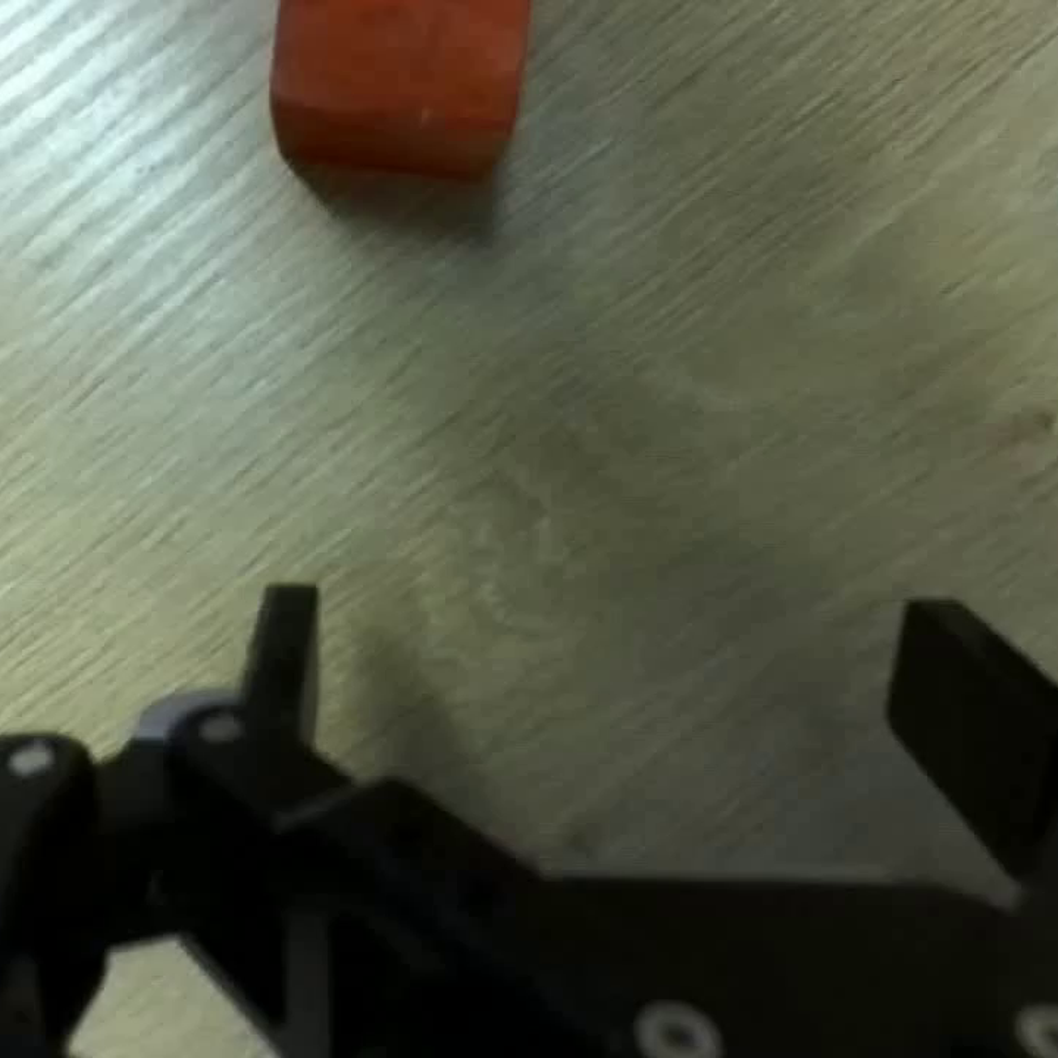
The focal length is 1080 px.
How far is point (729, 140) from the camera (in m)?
0.207
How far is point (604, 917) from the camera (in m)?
0.082
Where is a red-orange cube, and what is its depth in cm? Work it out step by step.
Position in the image: (397, 71)
Opposite edges: (272, 88), (519, 88)
Size in the image = 519 - 272 = 247 px
Actual size ≈ 3.8 cm
Depth = focal length * actual size / size in the image = 1080 * 3.8 / 247 = 16.6 cm
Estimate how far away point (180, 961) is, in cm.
21.9
